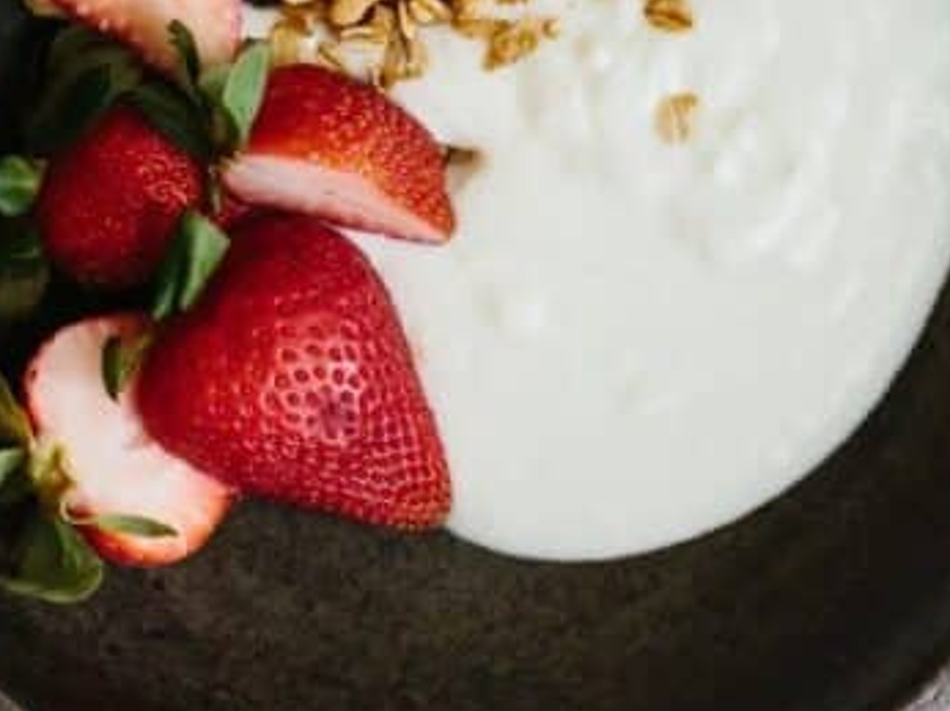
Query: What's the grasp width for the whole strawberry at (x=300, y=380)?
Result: 0.043 metres
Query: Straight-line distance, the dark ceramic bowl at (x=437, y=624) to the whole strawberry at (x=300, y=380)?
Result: 0.054 metres
